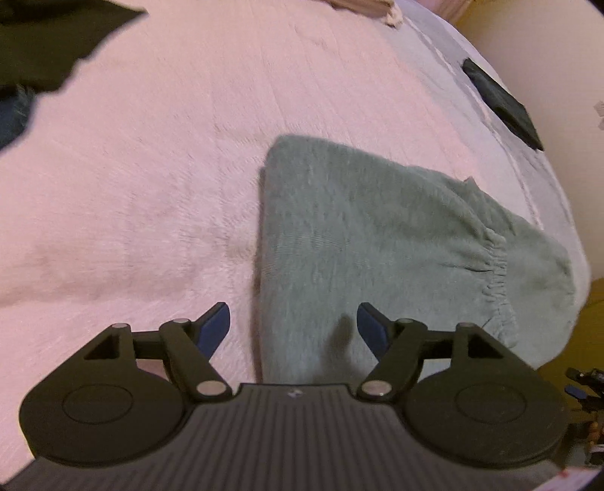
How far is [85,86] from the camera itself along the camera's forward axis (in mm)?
199

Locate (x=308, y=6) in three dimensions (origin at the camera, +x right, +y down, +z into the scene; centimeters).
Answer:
(2.6, -49.7, 42.9)

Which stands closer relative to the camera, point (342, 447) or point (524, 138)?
point (342, 447)

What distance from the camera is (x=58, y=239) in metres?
0.13

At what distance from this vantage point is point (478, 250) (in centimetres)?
25.5

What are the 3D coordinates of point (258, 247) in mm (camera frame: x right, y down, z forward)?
(-26, 2, 186)

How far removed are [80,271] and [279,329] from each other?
0.13m

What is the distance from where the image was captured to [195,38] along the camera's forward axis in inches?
10.84

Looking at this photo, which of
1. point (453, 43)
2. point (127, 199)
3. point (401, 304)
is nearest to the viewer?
point (127, 199)

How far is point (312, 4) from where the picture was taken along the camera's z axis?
17.28 inches

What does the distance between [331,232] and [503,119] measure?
0.76 metres

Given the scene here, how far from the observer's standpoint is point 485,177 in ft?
1.22

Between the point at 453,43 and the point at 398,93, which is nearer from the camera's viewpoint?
the point at 398,93

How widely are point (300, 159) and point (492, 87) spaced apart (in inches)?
32.21

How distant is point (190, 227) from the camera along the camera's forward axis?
17.4 centimetres

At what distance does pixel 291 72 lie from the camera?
301mm

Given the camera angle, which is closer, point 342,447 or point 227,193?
point 342,447

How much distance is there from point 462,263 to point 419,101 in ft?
0.99

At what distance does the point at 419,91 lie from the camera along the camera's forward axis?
41.1 centimetres

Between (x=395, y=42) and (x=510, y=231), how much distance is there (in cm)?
48.9

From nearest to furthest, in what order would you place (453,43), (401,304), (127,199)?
(127,199), (401,304), (453,43)

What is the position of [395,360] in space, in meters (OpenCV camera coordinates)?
(0.028, 0.033, 0.072)

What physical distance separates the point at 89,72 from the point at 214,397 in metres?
0.35
